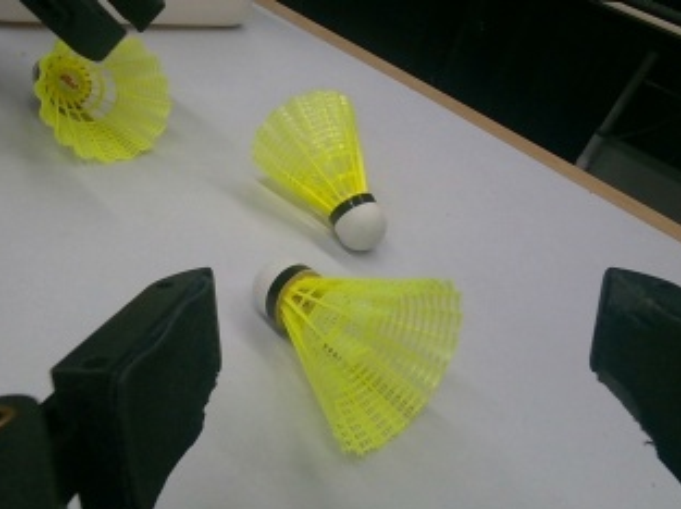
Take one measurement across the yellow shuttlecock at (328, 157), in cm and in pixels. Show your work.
Physical size ≈ 7.4 cm
Edges: (279, 108), (379, 208)
Size in pixels = √((379 − 279)² + (208 − 108)²) = 141 px
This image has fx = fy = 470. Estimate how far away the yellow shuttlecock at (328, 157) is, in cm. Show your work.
Distance = focal length × physical size / size in pixels = 470 × 7.4 / 141 = 24.7 cm
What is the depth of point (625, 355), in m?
0.087
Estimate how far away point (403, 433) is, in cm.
17.7
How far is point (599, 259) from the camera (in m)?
0.321
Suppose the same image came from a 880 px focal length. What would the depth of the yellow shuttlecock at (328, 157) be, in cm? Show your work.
Distance = focal length × physical size / size in pixels = 880 × 7.4 / 141 = 46.2 cm
